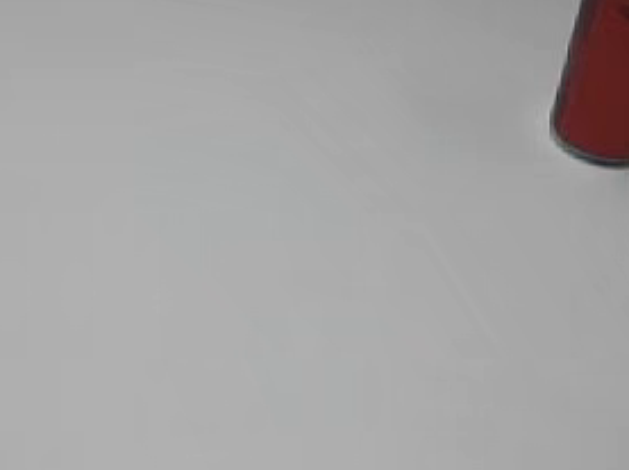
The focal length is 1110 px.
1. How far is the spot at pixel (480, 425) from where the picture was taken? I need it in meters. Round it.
0.42 meters.
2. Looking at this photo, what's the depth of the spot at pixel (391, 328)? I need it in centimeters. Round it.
46 centimeters.
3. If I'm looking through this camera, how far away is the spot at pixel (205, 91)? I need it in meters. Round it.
0.57 meters.
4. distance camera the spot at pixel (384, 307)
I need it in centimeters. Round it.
47 centimeters.
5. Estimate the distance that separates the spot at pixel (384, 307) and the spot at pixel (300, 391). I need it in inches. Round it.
2 inches.
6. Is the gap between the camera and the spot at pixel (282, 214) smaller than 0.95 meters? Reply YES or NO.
YES.
